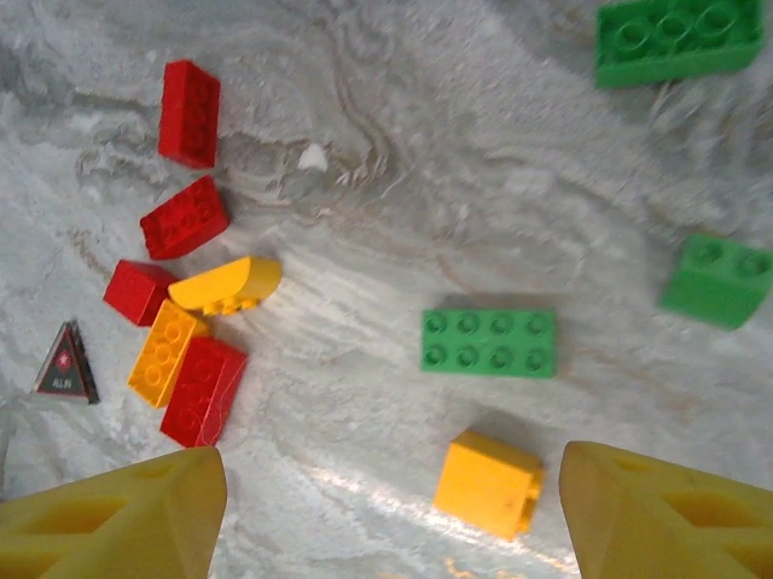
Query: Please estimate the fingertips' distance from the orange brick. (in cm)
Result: Around 13.3 cm
